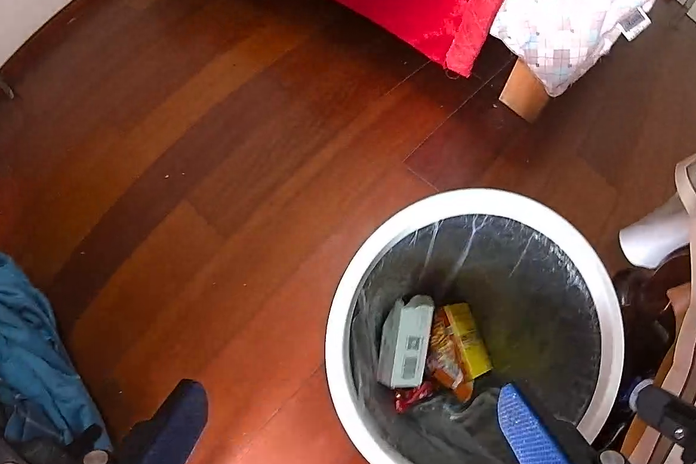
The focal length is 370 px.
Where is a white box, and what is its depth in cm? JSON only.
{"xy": [404, 350], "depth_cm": 41.6}
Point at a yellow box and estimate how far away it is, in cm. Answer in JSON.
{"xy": [471, 340], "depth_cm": 44.3}
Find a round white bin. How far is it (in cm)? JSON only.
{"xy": [467, 202], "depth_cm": 28.7}
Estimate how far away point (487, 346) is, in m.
0.45
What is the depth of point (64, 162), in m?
0.62
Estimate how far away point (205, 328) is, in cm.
53.2
